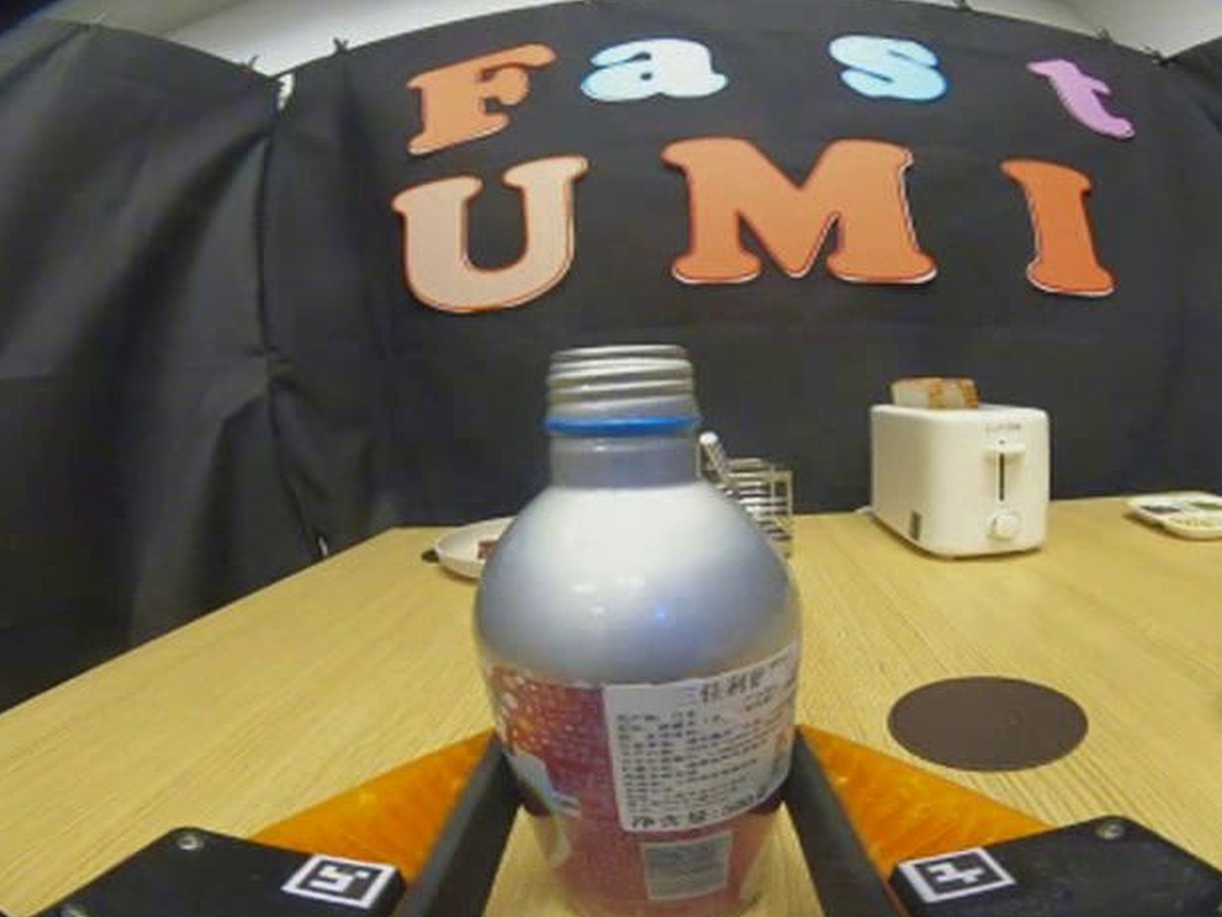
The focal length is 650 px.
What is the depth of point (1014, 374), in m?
0.841
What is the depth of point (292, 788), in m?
0.249
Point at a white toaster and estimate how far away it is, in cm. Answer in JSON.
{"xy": [961, 459], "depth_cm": 53.4}
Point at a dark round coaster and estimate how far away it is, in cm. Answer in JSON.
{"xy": [978, 721], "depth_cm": 27.0}
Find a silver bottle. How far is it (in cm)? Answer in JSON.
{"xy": [635, 608], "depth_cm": 10.5}
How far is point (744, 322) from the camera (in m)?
0.921
